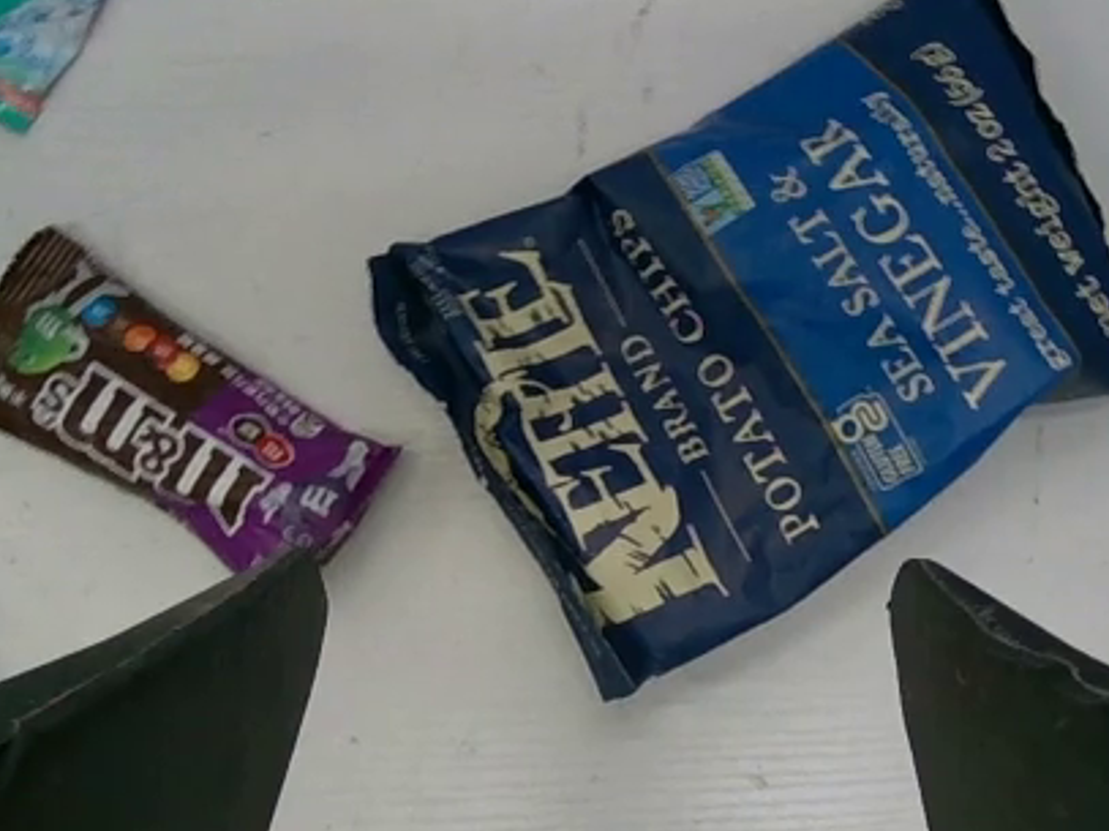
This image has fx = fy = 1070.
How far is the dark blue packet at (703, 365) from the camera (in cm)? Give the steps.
Physical size ≈ 18.5 cm
Endpoints: (487, 485), (1074, 161)
Apparent size = sqrt((1074 - 487)^2 + (485 - 161)^2) = 670 px
Distance from the camera = focal length * physical size / apparent size = 1070 * 18.5 / 670 = 29.5 cm
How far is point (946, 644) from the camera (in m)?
0.126
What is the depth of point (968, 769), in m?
0.117
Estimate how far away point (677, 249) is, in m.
0.295
